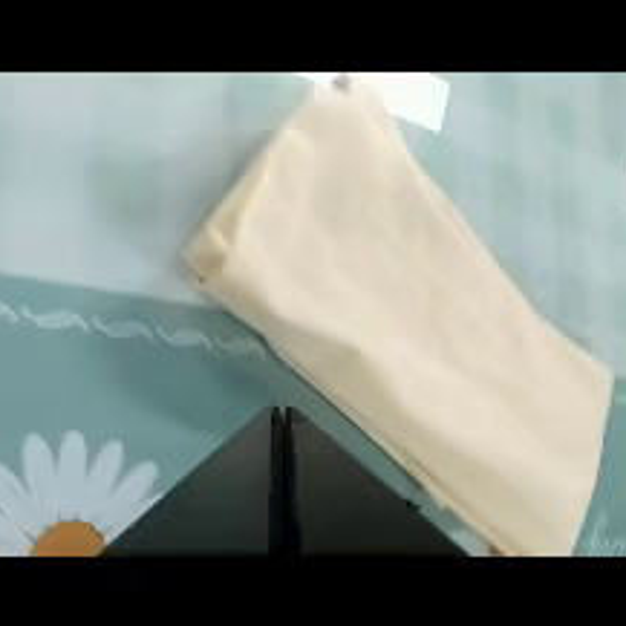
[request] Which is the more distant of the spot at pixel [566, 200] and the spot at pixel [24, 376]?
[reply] The spot at pixel [566, 200].
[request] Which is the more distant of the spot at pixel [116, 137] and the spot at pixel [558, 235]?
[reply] The spot at pixel [558, 235].
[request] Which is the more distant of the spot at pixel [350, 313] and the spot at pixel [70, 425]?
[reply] The spot at pixel [350, 313].
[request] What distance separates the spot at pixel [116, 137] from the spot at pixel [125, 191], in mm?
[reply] 30 mm.
